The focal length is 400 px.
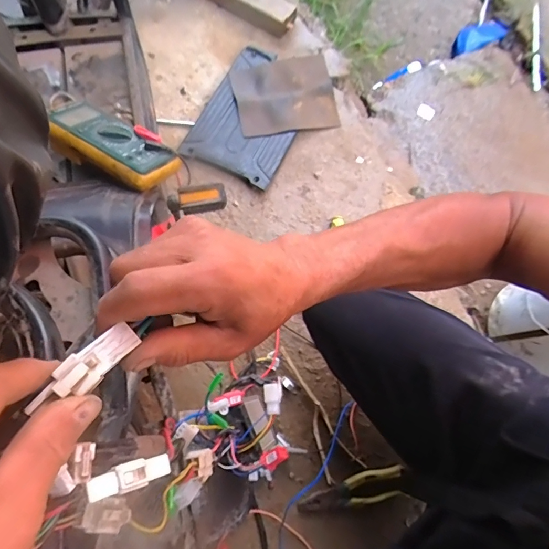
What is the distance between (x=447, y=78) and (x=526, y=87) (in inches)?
9.65

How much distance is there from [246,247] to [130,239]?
11.31 inches

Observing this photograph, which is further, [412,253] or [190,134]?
[190,134]

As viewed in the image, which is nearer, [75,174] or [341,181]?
[75,174]

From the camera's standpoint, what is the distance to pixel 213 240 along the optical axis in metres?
0.233

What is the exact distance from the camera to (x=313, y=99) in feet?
3.262

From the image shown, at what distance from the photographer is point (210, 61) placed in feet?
3.451

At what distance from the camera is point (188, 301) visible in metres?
0.214

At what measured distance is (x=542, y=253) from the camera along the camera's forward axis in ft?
0.992

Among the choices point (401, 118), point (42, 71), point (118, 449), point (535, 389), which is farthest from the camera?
point (401, 118)

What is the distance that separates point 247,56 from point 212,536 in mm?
1024

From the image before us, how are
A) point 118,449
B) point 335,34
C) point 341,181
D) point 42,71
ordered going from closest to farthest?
point 118,449, point 42,71, point 341,181, point 335,34

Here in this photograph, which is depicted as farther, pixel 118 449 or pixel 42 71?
pixel 42 71

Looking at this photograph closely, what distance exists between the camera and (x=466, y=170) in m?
1.173

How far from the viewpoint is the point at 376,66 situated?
1.428 m

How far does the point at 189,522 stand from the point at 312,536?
0.325 metres

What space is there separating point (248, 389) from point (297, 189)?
453mm

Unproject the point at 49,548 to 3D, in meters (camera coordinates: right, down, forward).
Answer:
(-0.108, 0.132, 0.194)

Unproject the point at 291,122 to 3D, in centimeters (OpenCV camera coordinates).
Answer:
(4.1, -37.2, 99.0)

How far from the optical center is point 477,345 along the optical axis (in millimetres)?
530

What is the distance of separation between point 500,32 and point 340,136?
2.512 feet

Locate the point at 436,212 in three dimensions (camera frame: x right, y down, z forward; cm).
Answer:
(13.6, -5.2, 34.0)

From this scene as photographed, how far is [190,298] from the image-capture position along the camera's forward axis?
0.700 ft
